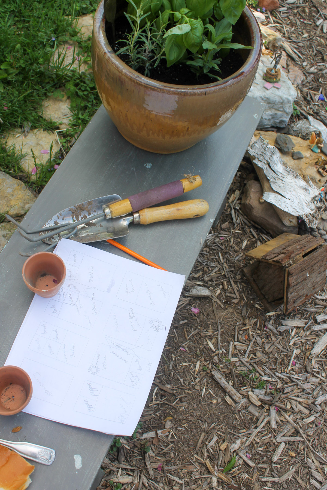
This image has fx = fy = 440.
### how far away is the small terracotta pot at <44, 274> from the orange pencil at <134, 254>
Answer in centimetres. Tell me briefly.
About 14.8cm.

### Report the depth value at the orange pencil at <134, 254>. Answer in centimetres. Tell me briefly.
72.4cm.

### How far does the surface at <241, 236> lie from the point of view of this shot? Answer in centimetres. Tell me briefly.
I'd estimate 115.9cm.

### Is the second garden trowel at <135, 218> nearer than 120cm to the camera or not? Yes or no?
Yes

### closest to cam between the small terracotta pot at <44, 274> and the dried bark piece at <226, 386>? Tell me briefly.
Pretty sure it's the small terracotta pot.

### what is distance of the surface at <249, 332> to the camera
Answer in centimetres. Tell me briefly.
Close to 104.8cm.

